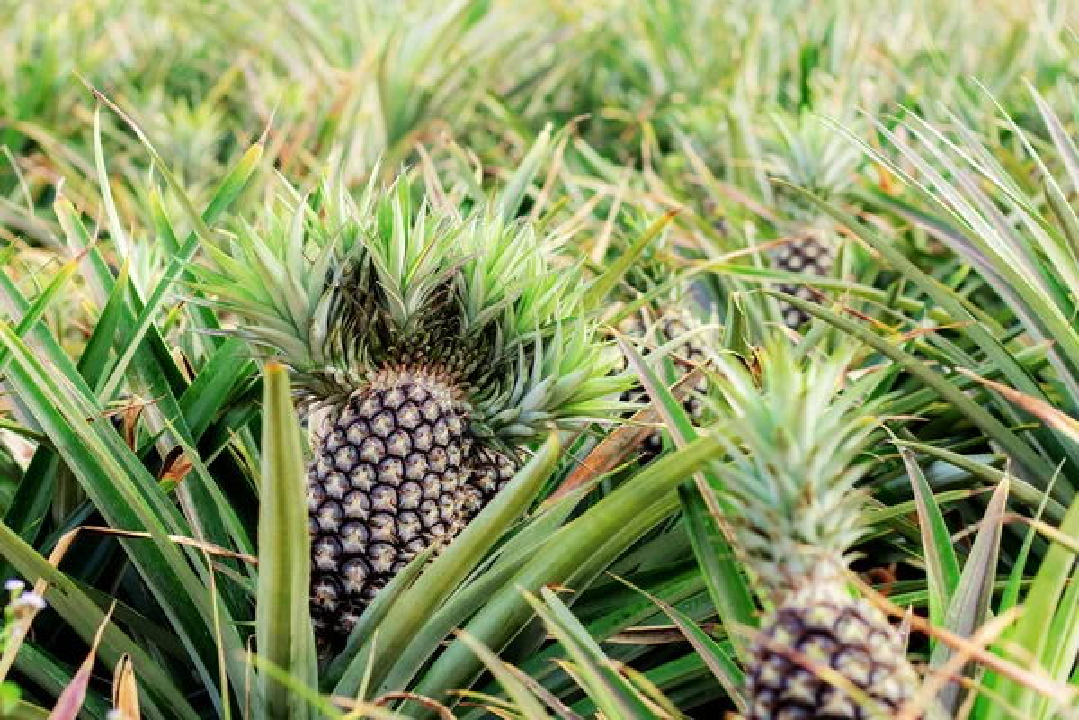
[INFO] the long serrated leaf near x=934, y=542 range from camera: 101.2 cm
